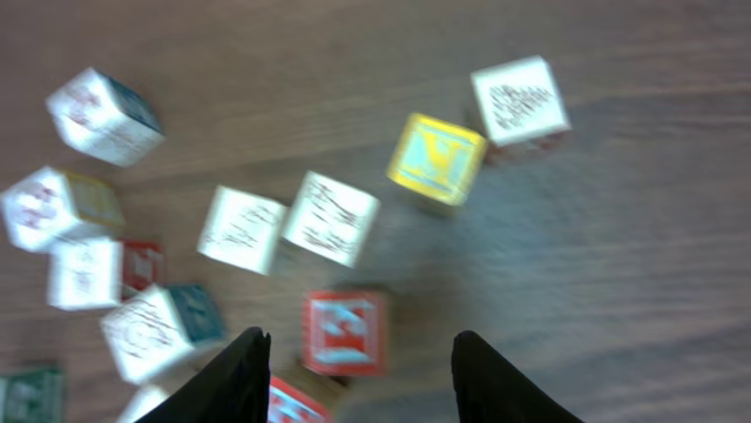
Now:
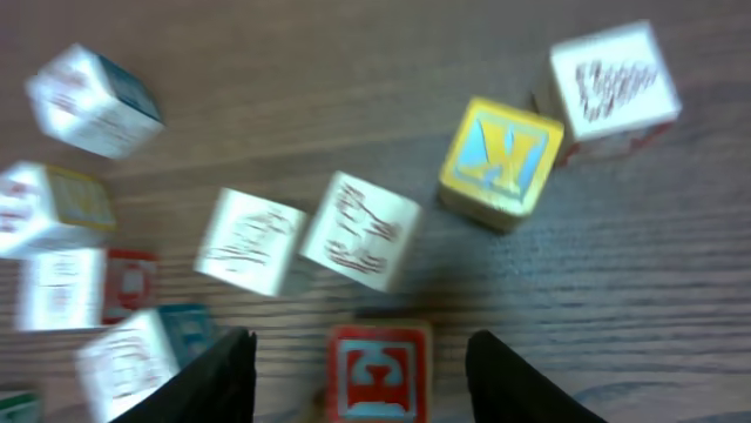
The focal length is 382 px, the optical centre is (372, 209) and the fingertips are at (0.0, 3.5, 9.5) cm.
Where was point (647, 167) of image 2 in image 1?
[556, 165]
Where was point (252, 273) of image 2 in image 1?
[244, 254]
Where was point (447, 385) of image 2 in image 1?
[404, 342]
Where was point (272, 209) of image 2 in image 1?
[259, 204]
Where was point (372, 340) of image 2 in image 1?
[341, 304]
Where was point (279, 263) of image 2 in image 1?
[266, 246]
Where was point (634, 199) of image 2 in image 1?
[546, 190]
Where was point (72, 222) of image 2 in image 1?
[90, 220]
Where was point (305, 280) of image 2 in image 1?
[287, 258]
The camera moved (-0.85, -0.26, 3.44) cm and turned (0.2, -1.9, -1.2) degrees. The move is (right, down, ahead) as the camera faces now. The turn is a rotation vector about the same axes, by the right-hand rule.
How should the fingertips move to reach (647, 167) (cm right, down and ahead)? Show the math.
Match in image 1: (556, 165)
Lens distortion: small
With the camera's turn undone = (556, 165) rotated by (-0.2, 1.9, 1.2) degrees = (573, 170)
Disparity in x = 573 - 647 = -74 px
Pixels from centre = 573 - 372 = 201 px
Depth = (focal length · move right - pixels from centre · move ahead) / disparity = (382 · (-0.85) - 201 · 3.44) / (-74) = (-324.7 - 691.44) / (-74) = -1016.14 / (-74) = 13.7 cm
Right of the camera ≈ 10.0 cm
Down from the camera ≈ -1.5 cm
From the fingertips = (right, down, depth) - fingertips = (10.0, -1.5, 13.7) - (0.0, 3.5, 9.5) = (10.0, -5.0, 4.2) cm
Between the fingers? no
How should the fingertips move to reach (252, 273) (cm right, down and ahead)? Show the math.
Match in image 1: (244, 254)
Lens distortion: small
With the camera's turn undone = (244, 254) rotated by (-0.2, 1.9, 1.2) degrees = (257, 252)
Disparity in y = 252 - 273 = -21 px
Pixels from centre = 252 - 209 = 43 px
Depth = (focal length · move down - pixels from centre · move ahead) / disparity = (382 · (-0.26) - 43 · 3.44) / (-21) = (-99.32 - 147.92) / (-21) = -247.24 / (-21) = 11.8 cm
Right of the camera = (x - centre x) · depth / focal length = (252 - 372) · 11.8 / 382 = -3.7 cm
Down from the camera = (y - centre y) · depth / focal length = (273 - 209) · 11.8 / 382 = 2.0 cm
From the fingertips = (right, down, depth) - fingertips = (-3.7, 2.0, 11.8) - (0.0, 3.5, 9.5) = (-3.7, -1.5, 2.3) cm
Between the fingers? no
